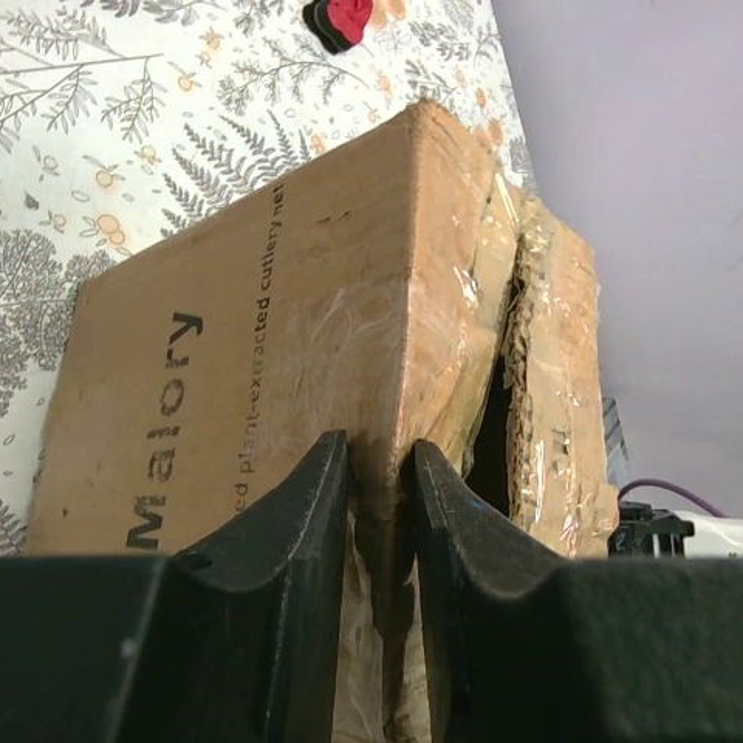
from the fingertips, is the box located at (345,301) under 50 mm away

Yes.

